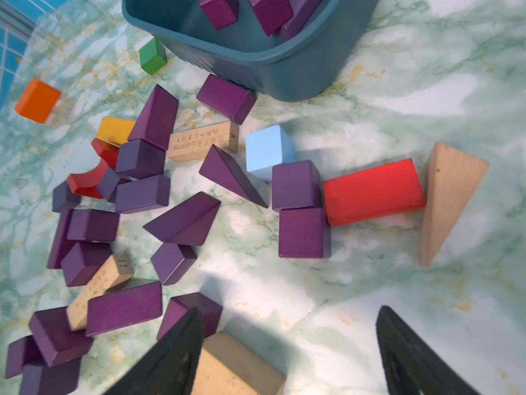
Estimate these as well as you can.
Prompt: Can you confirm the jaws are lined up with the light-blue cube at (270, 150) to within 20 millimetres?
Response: no

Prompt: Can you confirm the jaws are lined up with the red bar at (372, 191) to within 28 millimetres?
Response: no

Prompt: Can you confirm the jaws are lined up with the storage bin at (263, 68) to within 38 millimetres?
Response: no

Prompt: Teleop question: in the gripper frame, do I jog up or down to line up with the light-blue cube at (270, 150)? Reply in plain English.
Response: In the gripper frame, pointing straight at the light-blue cube at (270, 150) requires the gripper to move up.

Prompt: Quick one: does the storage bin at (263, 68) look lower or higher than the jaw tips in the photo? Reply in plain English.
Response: The storage bin at (263, 68) is higher in the photo.

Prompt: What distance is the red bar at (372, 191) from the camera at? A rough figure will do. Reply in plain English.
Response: The red bar at (372, 191) lies at roughly 146 millimetres from the camera.

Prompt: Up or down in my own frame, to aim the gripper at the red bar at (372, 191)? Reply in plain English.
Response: To aim directly at the red bar at (372, 191), the end effector must shift, in its own frame, up.

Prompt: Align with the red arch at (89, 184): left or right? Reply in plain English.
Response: From the hand's current position, the red arch at (89, 184) is to the left.

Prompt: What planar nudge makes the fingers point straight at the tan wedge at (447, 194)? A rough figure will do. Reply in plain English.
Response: To center the tan wedge at (447, 194) on the tool axis, the gripper moves 87 millimetres right and 34 millimetres up.

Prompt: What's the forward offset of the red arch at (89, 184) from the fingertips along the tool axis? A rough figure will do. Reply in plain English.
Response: Along where the gripper points, the separation between its tips and the red arch at (89, 184) is 163 millimetres.

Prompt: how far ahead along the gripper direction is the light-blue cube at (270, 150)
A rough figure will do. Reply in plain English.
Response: Along the tool axis, the light-blue cube at (270, 150) sits beyond the tool tip by 97 millimetres.

